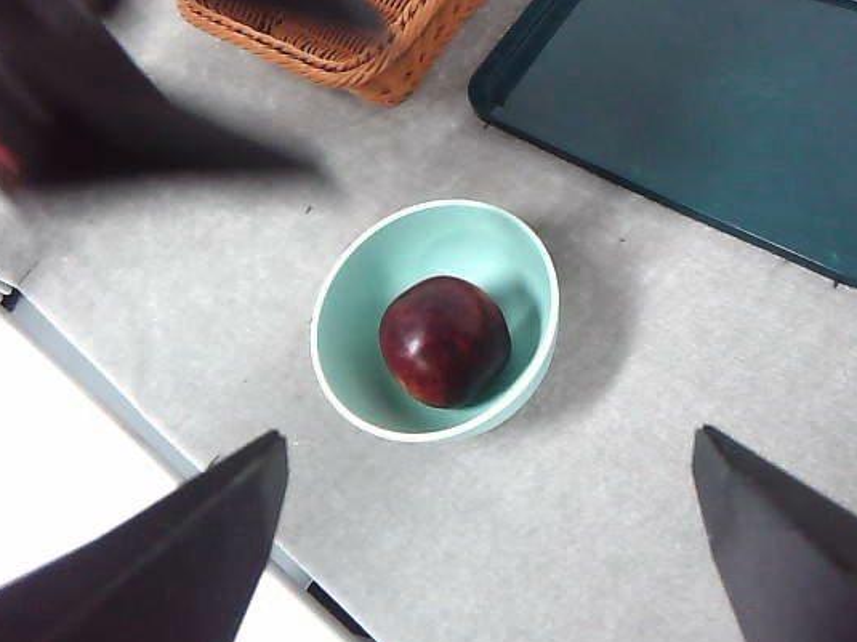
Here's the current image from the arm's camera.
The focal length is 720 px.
To be level with the basket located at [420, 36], the gripper must still advance 0.351 m.
The tray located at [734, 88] lies ahead of the gripper tips, along the gripper axis, by 0.306 m.
The approach depth from the fingertips to the plum is about 0.185 m.
The left/right displacement of the bowl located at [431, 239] relative to the tool tip is 0.031 m to the left.
The remaining forward travel before the fingers are even with the bowl is 0.255 m.
For the fingers to point right at the tray, the wrist-cam view says move up.
Centering the claw on the basket means moving it 0.042 m to the left and 0.051 m up.
